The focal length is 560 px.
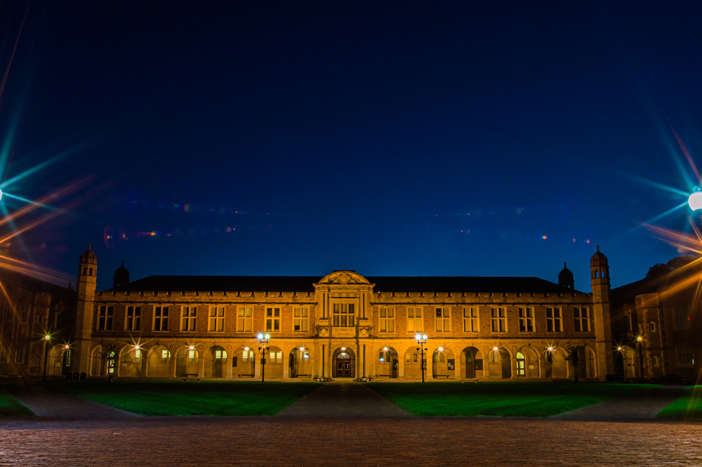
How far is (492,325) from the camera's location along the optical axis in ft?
193

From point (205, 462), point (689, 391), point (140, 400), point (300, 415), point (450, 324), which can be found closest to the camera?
point (205, 462)

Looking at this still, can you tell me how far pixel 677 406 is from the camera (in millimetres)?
20945

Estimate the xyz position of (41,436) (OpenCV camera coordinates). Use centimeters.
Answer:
(-703, 461, 1259)

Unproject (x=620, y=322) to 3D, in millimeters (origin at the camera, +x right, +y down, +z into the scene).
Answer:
(29603, 9789, 61695)

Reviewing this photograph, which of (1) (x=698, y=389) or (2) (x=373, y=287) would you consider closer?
(1) (x=698, y=389)

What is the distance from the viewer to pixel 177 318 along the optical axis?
5870cm

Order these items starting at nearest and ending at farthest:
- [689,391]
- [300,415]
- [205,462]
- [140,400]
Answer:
[205,462] → [300,415] → [140,400] → [689,391]

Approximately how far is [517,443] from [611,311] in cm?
5775

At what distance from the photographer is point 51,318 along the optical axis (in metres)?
59.2

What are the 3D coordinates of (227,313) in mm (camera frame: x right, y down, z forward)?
(-13038, 8490, 58817)

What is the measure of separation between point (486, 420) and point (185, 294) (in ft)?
155

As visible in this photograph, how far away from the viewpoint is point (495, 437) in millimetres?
12887

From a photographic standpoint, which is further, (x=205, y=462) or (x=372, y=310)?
(x=372, y=310)

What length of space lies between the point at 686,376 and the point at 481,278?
80.0ft

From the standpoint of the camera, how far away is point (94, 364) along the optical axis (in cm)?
5793

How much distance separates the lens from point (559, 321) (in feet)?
194

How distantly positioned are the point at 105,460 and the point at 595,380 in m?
56.0

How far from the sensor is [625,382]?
50290 mm

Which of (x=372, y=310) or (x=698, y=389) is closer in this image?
(x=698, y=389)

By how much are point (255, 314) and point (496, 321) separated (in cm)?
2539

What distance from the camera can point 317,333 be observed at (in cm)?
5770

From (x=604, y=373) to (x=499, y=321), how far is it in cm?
1131
